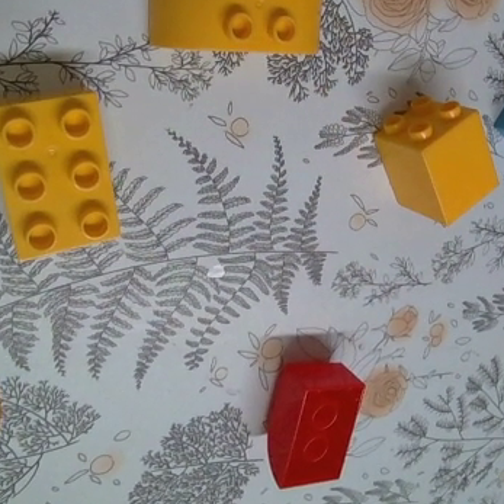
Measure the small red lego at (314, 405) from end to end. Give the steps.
Real size ≈ 5.4 cm
Edge pixels: (294, 487), (326, 360)
Size in pixels = √((326 - 294)² + (487 - 360)²) = 131 px
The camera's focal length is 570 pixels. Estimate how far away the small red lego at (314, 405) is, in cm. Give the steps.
Depth = focal length · real size / size in pixels = 570 · 5.4 / 131 = 23.5 cm
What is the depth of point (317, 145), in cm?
23.2
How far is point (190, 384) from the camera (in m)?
0.233
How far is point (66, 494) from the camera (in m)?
0.219
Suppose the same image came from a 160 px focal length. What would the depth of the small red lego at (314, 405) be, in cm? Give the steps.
Depth = focal length · real size / size in pixels = 160 · 5.4 / 131 = 6.6 cm
